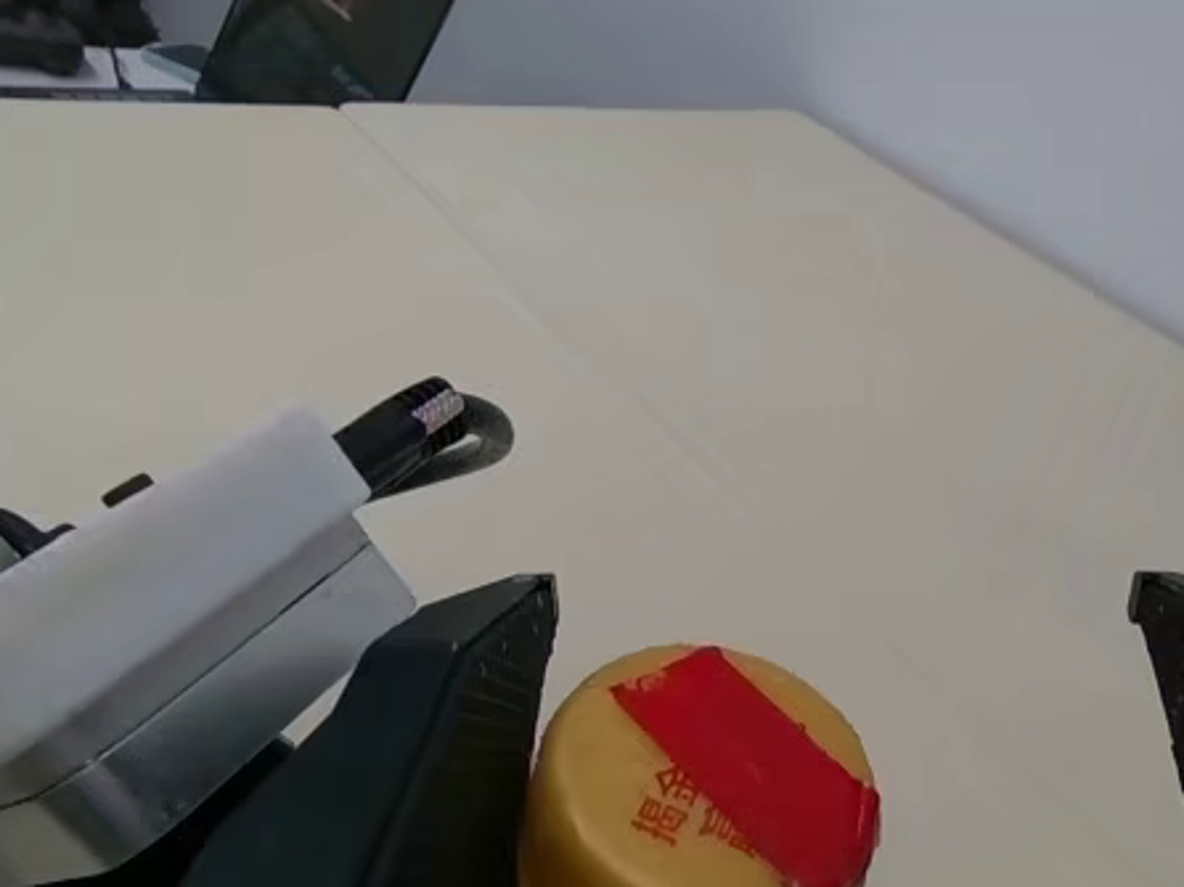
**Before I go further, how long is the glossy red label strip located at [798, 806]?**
0.025 m.

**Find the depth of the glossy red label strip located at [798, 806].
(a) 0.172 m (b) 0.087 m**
b

